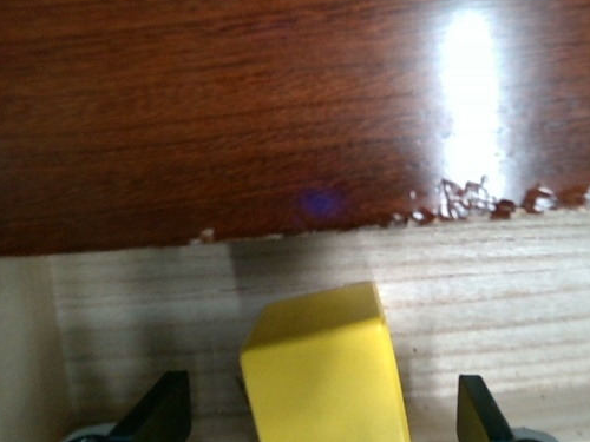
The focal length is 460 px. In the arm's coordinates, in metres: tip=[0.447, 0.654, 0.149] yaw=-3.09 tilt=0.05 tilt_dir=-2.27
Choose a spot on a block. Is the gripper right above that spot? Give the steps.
Block: at (323, 394)
Going straight down, the gripper lands at: (328, 385)
Offset right in the image ≈ -0.001 m
Offset up in the image ≈ 0.006 m
Image right, in the arm's axes = (cos(yaw), sin(yaw)) = (cos(-3.09), sin(-3.09)) = (-0.999, -0.052)
Image up, in the arm's axes = (-sin(yaw), cos(yaw)) = (0.052, -0.999)
Move = offset right × image right + offset up × image up = -0.001 × (-0.999, -0.052) + 0.006 × (0.052, -0.999) = (0.001, -0.006) m
Target = tip + move = (0.447, 0.654) + (0.001, -0.006) = (0.448, 0.648) m
Length of the move = √(0.001² + (-0.006)²) = 0.006 m
Lined up (within 0.02 m)? 0.006 < 0.02, so yes
